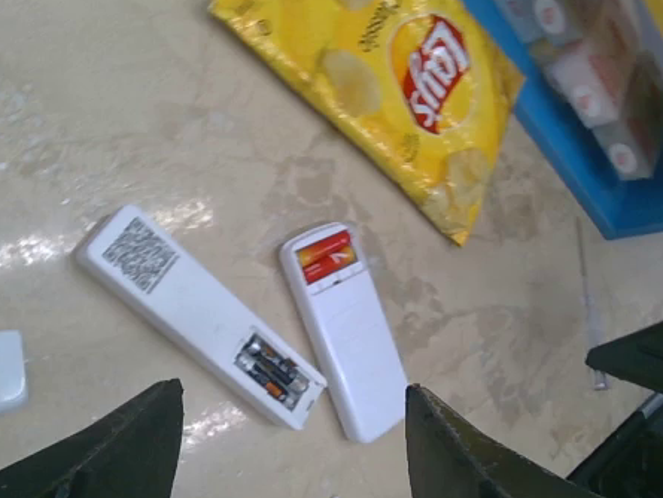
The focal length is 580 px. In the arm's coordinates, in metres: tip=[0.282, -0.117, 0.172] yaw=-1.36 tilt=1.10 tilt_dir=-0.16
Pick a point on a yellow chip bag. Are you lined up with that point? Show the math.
Yellow chip bag: pixel (355, 17)
Spot straight below the gripper: (105, 387)
Error right in the picture ~ 0.144 m
Error up in the picture ~ 0.242 m
Picture right, in the arm's axes = (cos(yaw), sin(yaw)) = (cos(-1.36), sin(-1.36)) = (0.209, -0.978)
Picture up, in the arm's axes = (-sin(yaw), cos(yaw)) = (0.978, 0.209)
Move = error right * picture right + error up * picture up = 0.144 * (0.209, -0.978) + 0.242 * (0.978, 0.209) = (0.267, -0.090) m
New position = tip + move = (0.282, -0.117) + (0.267, -0.090) = (0.549, -0.207) m
Length of the move = sqrt(0.267**2 + (-0.090)**2) = 0.282 m
Lined up (within 0.02 m)? 0.282 >= 0.02, so no
